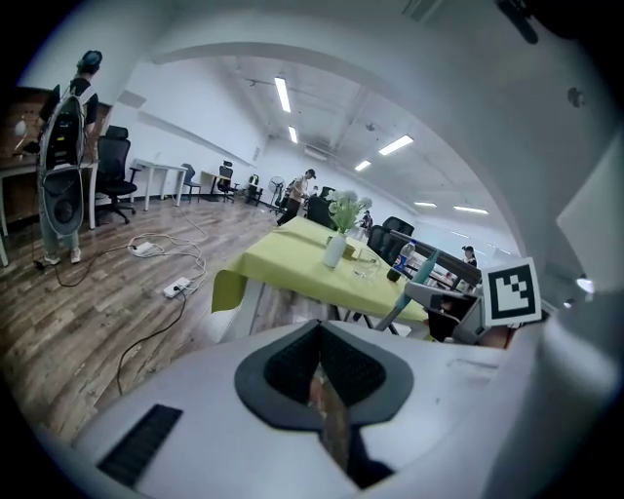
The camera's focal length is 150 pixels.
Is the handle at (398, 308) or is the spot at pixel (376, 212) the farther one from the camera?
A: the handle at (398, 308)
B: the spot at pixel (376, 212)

B

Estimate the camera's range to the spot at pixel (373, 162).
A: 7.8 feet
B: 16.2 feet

B

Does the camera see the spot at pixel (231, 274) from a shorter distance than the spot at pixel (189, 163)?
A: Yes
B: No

A

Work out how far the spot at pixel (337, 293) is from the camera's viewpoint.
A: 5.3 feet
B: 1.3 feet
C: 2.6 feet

B

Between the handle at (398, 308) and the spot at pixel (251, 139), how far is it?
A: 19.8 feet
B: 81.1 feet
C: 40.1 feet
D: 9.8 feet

A

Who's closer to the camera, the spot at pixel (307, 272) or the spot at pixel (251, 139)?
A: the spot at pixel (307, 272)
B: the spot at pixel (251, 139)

A

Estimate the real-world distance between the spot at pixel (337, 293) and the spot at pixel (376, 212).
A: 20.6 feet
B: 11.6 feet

A

